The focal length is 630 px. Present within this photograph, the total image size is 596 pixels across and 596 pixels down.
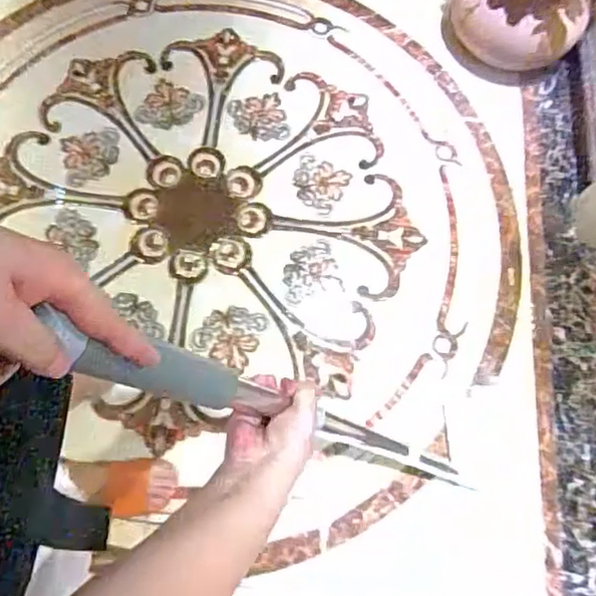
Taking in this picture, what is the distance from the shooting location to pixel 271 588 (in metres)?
1.262

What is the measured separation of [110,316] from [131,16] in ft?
5.033

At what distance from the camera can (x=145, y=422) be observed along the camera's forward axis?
1311mm

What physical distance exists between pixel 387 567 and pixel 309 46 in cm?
125.7

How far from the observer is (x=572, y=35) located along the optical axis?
4.978 feet

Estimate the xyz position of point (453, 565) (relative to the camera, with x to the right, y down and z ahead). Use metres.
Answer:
(0.301, 0.517, 1.316)

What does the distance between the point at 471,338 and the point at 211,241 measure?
0.625m

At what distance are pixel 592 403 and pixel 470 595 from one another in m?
0.469

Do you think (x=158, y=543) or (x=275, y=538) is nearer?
(x=158, y=543)

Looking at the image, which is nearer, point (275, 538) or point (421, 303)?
point (275, 538)

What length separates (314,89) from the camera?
1593 mm

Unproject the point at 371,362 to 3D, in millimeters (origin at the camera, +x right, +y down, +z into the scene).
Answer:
(156, 134, 1383)

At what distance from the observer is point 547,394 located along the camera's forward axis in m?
1.409

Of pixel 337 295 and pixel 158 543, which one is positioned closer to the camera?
pixel 158 543

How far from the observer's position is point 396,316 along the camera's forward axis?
141.4 cm

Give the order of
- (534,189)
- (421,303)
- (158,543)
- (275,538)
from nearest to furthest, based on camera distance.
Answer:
1. (158,543)
2. (275,538)
3. (421,303)
4. (534,189)

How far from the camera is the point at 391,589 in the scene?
129.3 cm

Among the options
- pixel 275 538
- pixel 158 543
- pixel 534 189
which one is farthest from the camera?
pixel 534 189

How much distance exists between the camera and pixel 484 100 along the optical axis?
1.688 m

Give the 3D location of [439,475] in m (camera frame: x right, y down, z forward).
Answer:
(0.285, 0.353, 1.338)

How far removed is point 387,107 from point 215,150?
1.529 ft

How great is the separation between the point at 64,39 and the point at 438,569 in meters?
1.531

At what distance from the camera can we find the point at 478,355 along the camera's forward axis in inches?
55.91
